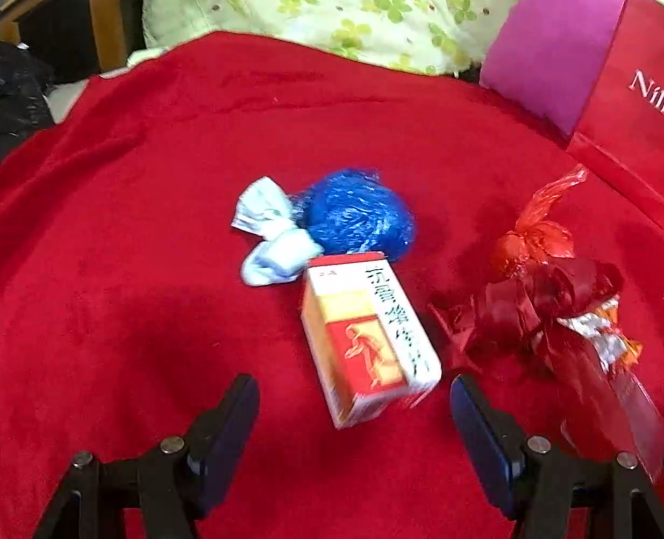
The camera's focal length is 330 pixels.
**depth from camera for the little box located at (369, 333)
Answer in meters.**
0.152 m

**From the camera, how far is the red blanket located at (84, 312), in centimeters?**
20.9 cm

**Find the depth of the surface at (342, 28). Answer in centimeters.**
62.8 cm

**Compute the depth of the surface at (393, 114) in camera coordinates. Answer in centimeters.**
41.3 cm

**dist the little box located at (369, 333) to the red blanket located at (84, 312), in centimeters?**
22.5 cm

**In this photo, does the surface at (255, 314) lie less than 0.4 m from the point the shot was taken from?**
yes

